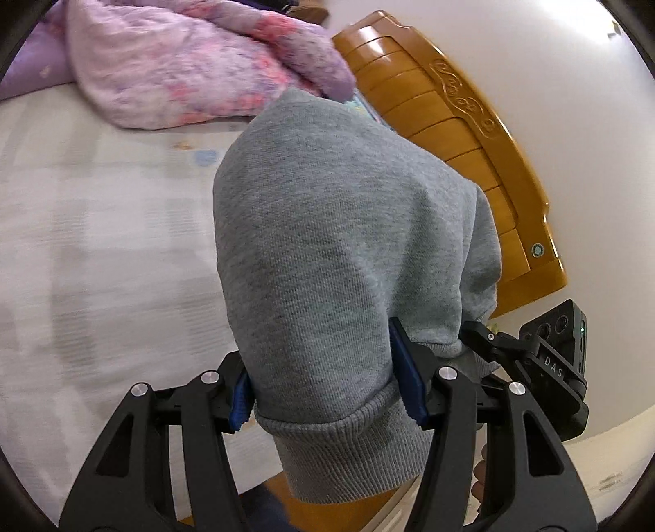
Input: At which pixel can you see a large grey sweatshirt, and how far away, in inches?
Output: (344, 229), 3.3 inches
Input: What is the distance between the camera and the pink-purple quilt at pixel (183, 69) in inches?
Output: 14.5
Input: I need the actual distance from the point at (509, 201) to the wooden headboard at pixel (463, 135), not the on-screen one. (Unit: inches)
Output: 12.9
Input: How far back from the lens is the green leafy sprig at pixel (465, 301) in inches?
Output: no green leafy sprig in view
